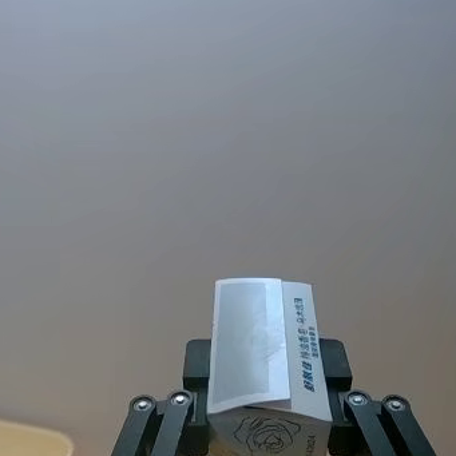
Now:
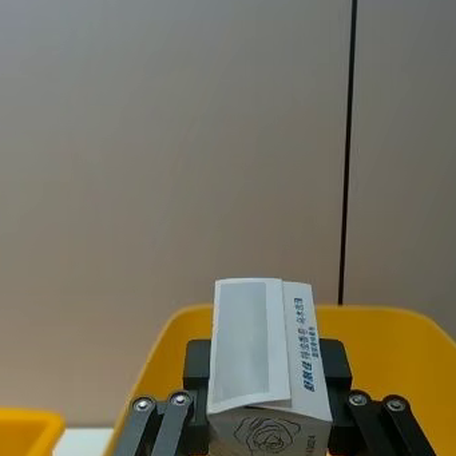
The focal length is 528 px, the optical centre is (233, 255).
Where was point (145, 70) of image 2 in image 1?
[422, 210]
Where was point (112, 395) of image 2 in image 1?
out of view
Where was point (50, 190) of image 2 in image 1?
hidden
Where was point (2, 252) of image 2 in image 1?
hidden
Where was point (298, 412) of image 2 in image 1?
moved
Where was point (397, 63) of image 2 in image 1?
out of view
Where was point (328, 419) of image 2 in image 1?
moved
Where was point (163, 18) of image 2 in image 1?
[446, 161]
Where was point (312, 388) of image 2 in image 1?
moved
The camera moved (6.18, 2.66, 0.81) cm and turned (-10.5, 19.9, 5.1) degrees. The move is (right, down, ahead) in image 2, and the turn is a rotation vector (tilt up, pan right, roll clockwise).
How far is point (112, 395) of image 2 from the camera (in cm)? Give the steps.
In image 1: out of view, so can't triangulate
Estimated depth ≈ 46.6 cm
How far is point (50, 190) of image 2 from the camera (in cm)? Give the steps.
In image 1: hidden, so can't triangulate
Estimated depth ≈ 41.7 cm
